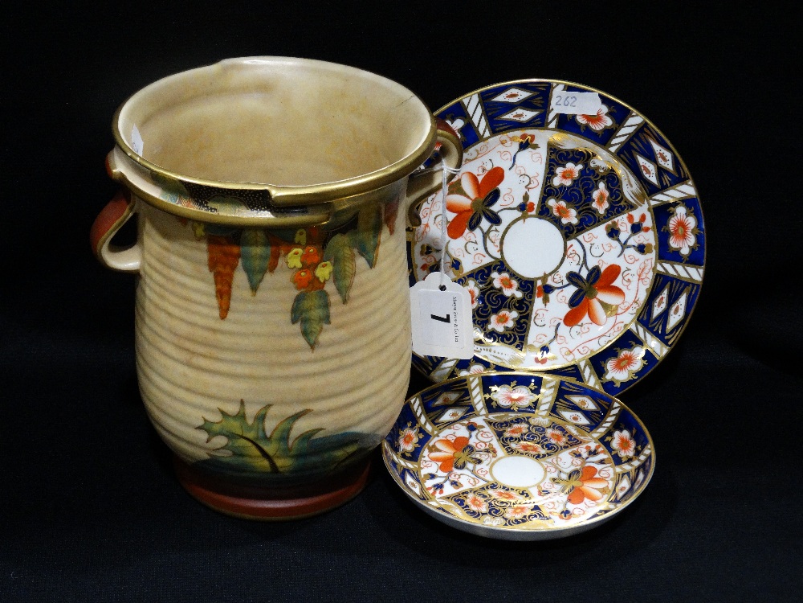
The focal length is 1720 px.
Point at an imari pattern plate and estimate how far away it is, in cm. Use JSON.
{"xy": [564, 236], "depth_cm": 113.8}
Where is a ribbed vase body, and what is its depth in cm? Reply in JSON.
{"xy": [273, 341], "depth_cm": 95.9}
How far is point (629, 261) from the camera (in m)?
1.135
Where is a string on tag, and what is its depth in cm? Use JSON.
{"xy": [444, 220], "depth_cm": 106.5}
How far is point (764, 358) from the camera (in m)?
1.216
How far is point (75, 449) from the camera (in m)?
1.105
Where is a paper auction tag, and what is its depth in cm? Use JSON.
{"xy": [442, 318], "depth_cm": 107.7}
